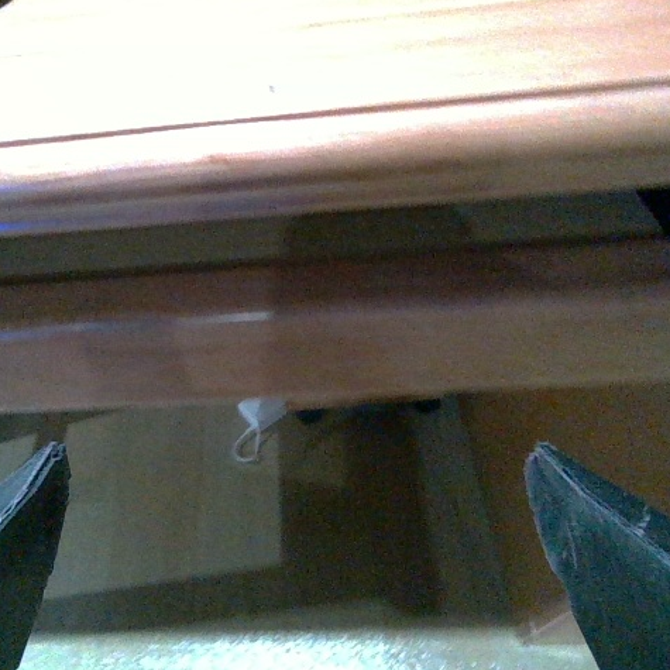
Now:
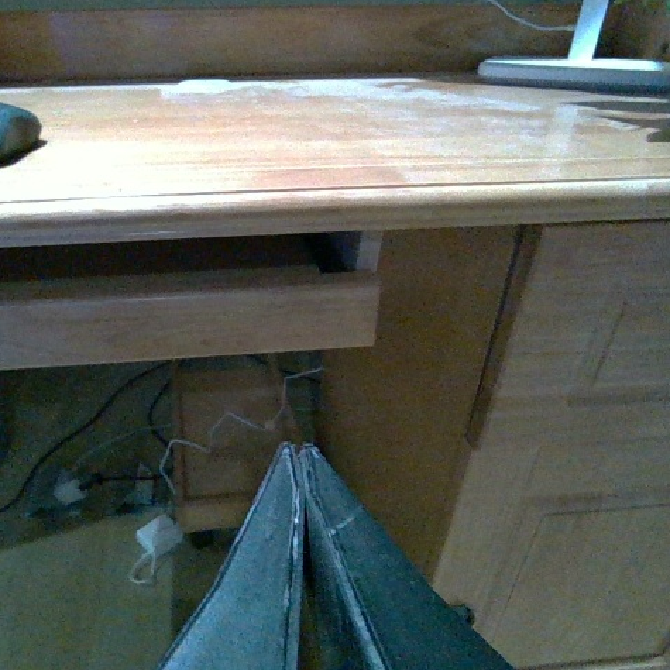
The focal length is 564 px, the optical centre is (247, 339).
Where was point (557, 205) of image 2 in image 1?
out of view
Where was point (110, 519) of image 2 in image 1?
hidden
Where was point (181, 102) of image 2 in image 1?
out of view
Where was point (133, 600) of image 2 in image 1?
[236, 477]
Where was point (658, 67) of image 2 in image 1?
out of view
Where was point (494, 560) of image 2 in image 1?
out of view
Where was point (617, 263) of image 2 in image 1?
out of view
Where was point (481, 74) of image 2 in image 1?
out of view
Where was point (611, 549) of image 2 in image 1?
out of view
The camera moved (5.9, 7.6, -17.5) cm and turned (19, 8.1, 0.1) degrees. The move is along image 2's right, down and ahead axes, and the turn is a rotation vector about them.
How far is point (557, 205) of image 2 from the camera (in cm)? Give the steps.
In image 1: out of view, so can't triangulate
Depth ~ 34.5 cm
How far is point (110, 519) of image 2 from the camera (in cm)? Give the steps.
In image 1: hidden, so can't triangulate
Depth ~ 118.4 cm
